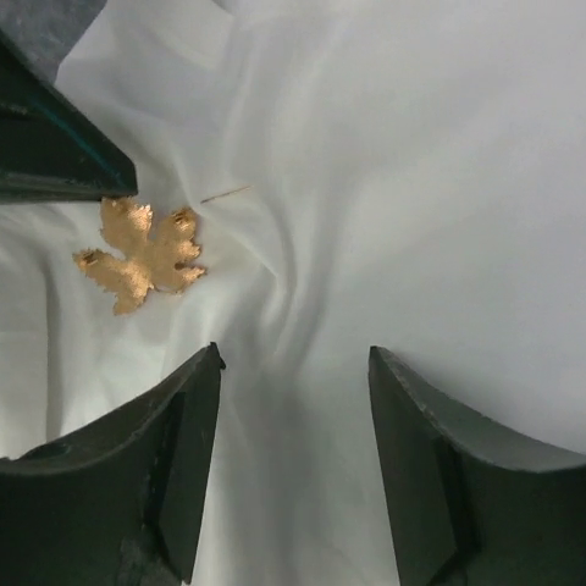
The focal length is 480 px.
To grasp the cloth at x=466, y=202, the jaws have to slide right.
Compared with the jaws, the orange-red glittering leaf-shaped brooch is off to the left.
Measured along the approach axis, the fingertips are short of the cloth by 0.04 meters.
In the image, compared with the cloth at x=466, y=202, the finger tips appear lower.
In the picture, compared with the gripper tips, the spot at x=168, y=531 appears lower.
